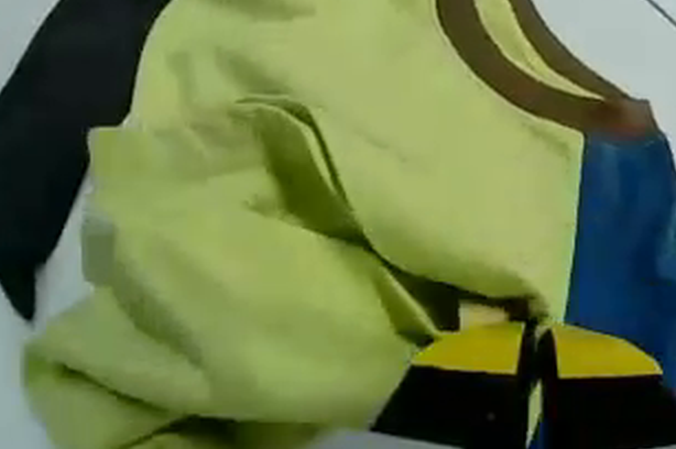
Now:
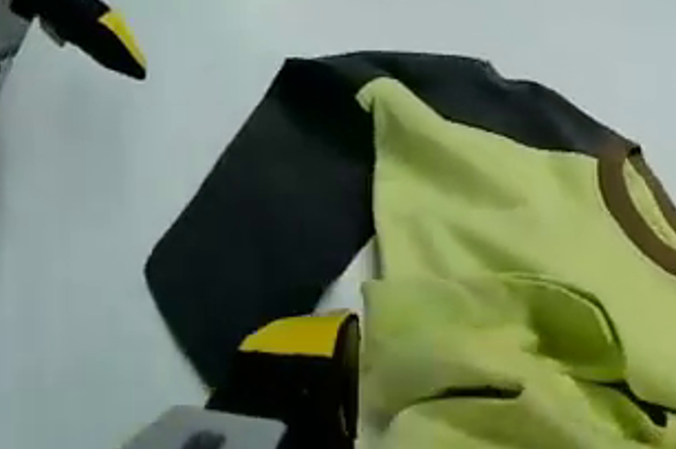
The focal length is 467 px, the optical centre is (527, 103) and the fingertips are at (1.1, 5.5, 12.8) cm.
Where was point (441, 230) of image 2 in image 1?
[208, 64]
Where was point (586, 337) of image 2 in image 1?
[309, 176]
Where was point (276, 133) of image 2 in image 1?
out of view
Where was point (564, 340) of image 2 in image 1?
[298, 184]
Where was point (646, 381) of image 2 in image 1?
[407, 245]
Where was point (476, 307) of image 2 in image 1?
[204, 148]
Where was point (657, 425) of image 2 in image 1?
[438, 325]
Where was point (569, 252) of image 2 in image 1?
[364, 78]
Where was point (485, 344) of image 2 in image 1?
[198, 197]
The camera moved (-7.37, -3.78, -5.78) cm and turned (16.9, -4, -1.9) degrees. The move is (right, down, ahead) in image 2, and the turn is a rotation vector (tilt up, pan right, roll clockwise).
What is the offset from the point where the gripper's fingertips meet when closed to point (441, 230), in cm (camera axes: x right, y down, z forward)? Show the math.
Same point in image 1: (208, 64)
Lens distortion: too large to triangulate
Depth by eye ≈ 22.0 cm
Right of the camera ≈ -4.2 cm
Down from the camera ≈ 6.2 cm
Offset = (right, down, depth) - fingertips = (-4.2, 6.2, 22.0) - (1.1, 5.5, 12.8) = (-5.3, 0.7, 9.2) cm
Between the fingers? no
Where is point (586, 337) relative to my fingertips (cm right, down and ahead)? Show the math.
Same point in image 1: (309, 176)
Lens distortion: too large to triangulate
Depth by eye ≈ 16.2 cm
Right of the camera ≈ 2.3 cm
Down from the camera ≈ 9.0 cm
Offset = (right, down, depth) - fingertips = (2.3, 9.0, 16.2) - (1.1, 5.5, 12.8) = (1.2, 3.5, 3.4) cm
Between the fingers? no
